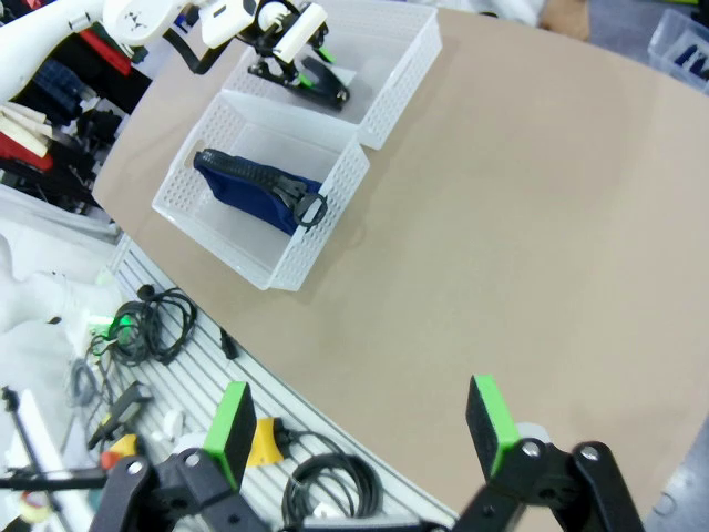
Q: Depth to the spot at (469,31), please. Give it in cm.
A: 50.1 centimeters
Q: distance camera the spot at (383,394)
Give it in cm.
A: 43.8 centimeters
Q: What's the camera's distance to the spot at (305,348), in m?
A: 0.492 meters
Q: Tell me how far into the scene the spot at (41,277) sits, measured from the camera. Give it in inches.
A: 27.1 inches
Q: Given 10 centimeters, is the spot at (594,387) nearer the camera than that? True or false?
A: false
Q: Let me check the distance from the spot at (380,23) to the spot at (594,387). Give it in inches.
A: 22.3 inches
